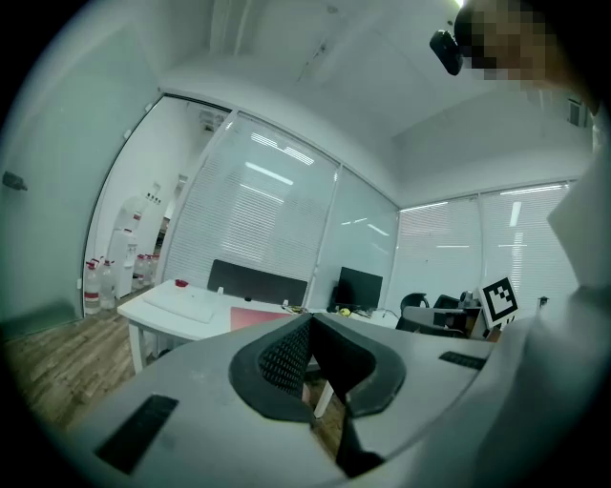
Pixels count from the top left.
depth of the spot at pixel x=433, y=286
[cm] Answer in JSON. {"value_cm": 133.8}
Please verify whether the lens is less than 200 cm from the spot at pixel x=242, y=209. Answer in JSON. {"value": true}
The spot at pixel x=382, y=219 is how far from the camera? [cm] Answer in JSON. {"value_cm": 180.6}
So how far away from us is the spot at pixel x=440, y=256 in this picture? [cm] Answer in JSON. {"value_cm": 135.9}
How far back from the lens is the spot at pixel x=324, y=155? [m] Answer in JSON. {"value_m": 1.421}
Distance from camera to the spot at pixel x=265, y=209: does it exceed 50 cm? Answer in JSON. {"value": true}
